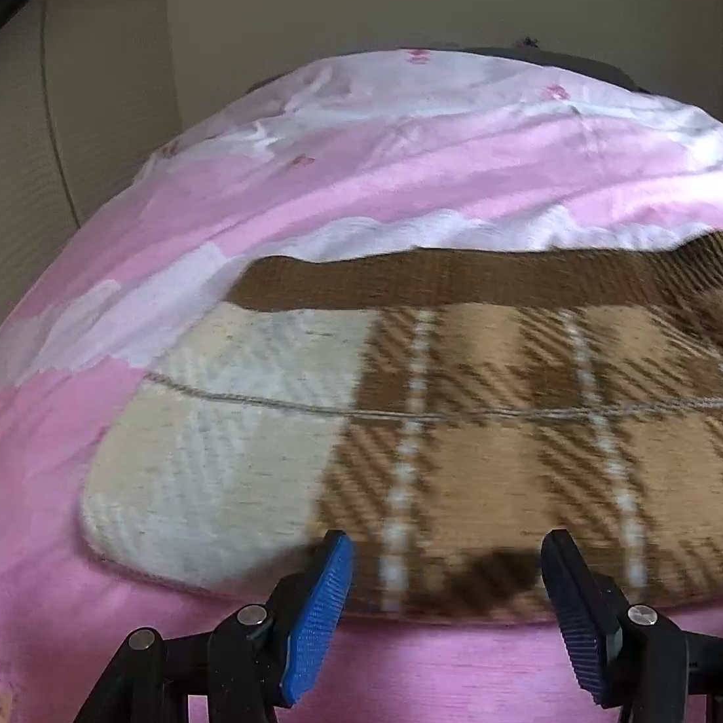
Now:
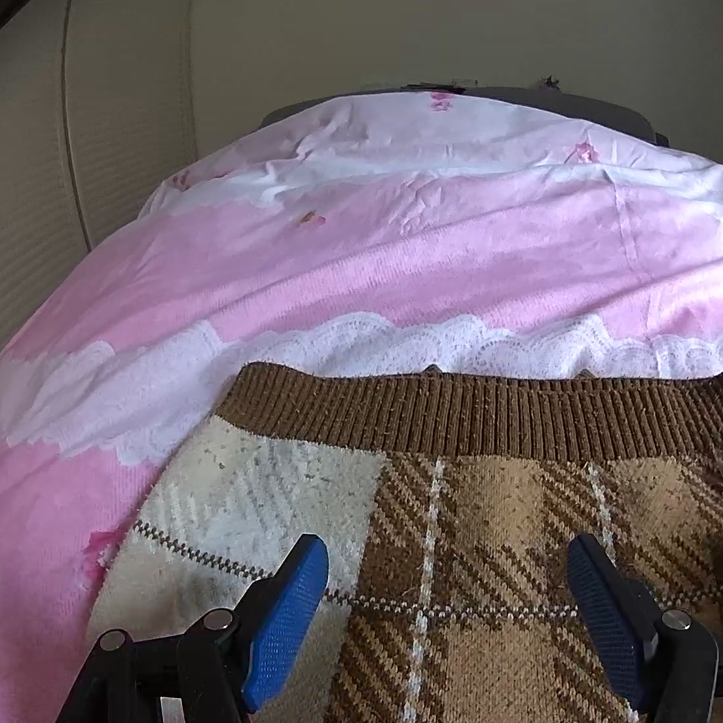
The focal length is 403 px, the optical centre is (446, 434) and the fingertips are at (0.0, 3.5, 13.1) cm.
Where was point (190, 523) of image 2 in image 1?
[200, 374]
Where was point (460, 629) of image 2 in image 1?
[446, 428]
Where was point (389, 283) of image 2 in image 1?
[374, 197]
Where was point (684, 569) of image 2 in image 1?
[659, 382]
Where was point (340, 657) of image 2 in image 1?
[332, 455]
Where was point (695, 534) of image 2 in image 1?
[666, 357]
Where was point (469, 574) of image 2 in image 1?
[453, 385]
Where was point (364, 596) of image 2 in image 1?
[355, 409]
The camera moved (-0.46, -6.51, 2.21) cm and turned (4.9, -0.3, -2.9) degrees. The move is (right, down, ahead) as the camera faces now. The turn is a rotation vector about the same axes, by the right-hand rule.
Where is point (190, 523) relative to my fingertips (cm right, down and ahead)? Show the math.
In image 1: (200, 374)
Lens distortion: too large to triangulate
Depth by eye ≈ 16.5 cm
Right of the camera ≈ -12.5 cm
Down from the camera ≈ 4.3 cm
From the fingertips = (right, down, depth) - fingertips = (-12.5, 4.3, 16.5) - (0.0, 3.5, 13.1) = (-12.5, 0.8, 3.4) cm
Is that point where the fingertips would close? no
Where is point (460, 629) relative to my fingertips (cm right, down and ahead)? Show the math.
In image 1: (446, 428)
Lens distortion: too large to triangulate
Depth by eye ≈ 14.6 cm
Right of the camera ≈ 0.5 cm
Down from the camera ≈ 7.7 cm
From the fingertips = (right, down, depth) - fingertips = (0.5, 7.7, 14.6) - (0.0, 3.5, 13.1) = (0.5, 4.2, 1.5) cm
Is that point where the fingertips would close? no
